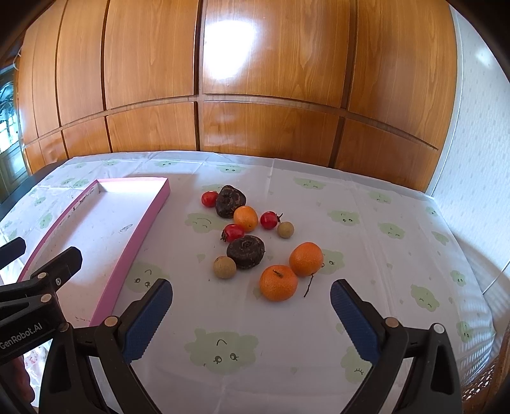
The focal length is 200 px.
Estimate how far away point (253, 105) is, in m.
0.44
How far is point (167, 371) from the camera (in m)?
0.13
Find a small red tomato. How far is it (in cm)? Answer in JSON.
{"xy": [232, 231], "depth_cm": 25.3}
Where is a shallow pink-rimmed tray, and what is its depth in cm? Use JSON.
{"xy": [107, 222], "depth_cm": 26.3}
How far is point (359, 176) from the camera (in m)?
0.47
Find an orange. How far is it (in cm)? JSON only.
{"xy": [279, 281], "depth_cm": 18.3}
